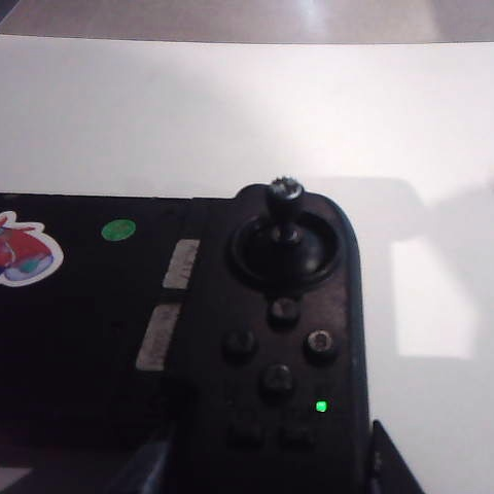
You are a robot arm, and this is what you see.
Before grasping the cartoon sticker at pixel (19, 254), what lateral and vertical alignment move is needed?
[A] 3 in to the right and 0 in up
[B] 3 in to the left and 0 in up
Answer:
B
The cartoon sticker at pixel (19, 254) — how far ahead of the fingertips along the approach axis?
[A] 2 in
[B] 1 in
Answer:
A
